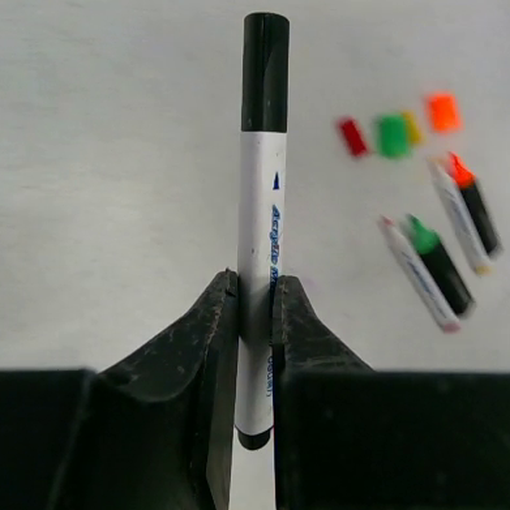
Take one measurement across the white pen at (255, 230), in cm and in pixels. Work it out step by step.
Real span ≈ 1.2 cm
Opposite edges: (239, 230), (282, 232)
Span in the image = √((282 - 239)² + (232 - 230)²) = 43 px
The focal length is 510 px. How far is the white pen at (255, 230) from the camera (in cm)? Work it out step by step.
Distance from the camera = focal length × real span / span in the image = 510 × 1.2 / 43 = 14.2 cm
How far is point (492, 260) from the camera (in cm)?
45.5
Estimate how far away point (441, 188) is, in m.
0.427
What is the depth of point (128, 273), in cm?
27.1
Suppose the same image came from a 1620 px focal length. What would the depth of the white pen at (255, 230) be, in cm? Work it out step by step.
Distance from the camera = focal length × real span / span in the image = 1620 × 1.2 / 43 = 45.2 cm
